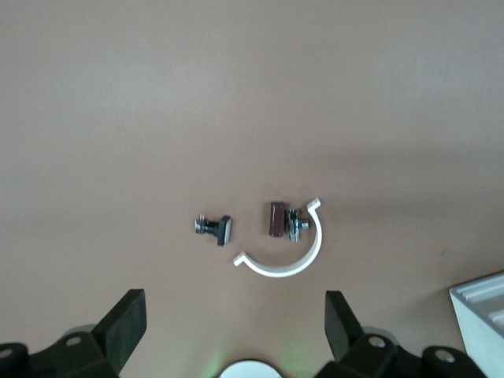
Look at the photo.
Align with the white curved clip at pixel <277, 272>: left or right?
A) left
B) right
B
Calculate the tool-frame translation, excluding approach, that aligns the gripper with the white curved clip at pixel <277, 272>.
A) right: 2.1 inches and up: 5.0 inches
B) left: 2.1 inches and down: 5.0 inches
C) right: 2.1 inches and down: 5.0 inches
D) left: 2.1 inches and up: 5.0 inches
C
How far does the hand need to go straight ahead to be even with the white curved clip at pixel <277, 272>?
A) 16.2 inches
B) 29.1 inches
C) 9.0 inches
A
